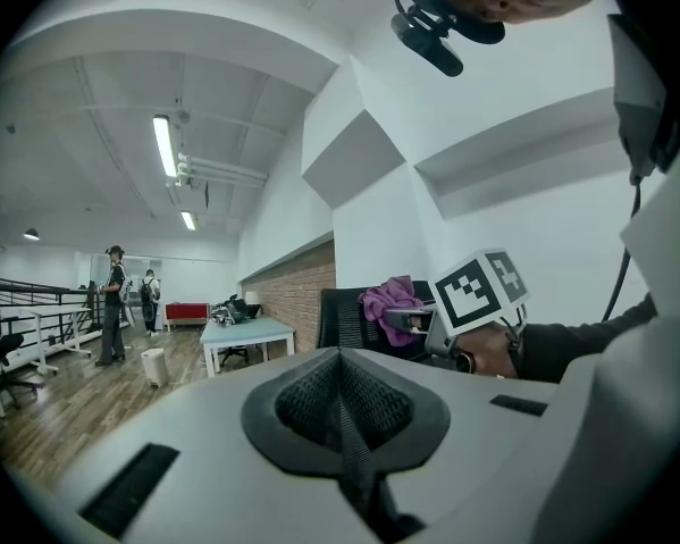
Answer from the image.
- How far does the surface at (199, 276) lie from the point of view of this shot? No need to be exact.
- 3.82 metres
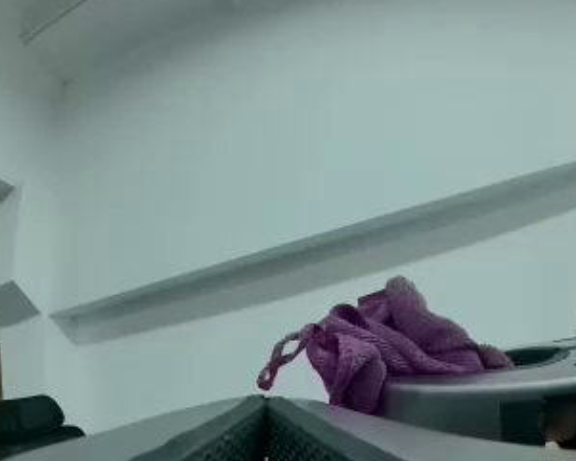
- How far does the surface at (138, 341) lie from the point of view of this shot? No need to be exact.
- 1.09 metres
